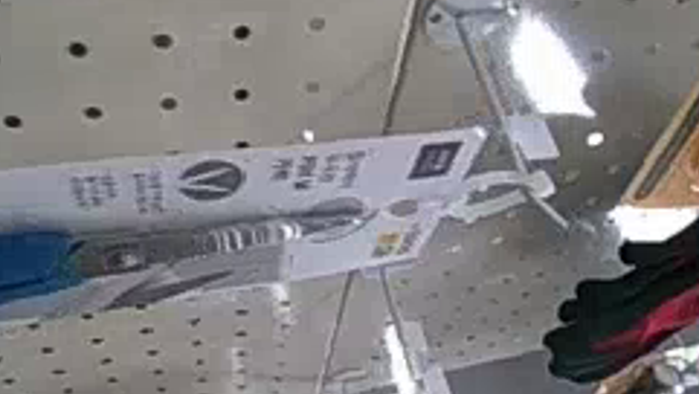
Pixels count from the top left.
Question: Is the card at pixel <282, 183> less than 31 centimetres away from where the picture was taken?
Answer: Yes.

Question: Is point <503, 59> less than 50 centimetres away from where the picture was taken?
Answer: Yes.

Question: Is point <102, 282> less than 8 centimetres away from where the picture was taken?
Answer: No.

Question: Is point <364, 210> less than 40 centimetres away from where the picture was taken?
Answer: Yes.

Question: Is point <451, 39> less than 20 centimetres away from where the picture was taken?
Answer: No.

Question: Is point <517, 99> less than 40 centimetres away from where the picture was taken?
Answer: Yes.

